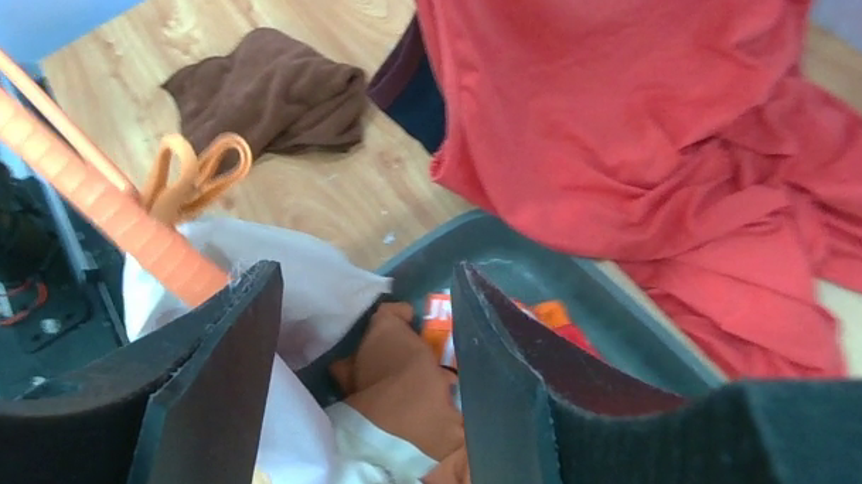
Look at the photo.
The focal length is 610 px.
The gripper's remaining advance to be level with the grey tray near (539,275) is 205 mm.
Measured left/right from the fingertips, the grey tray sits 133 mm to the right.
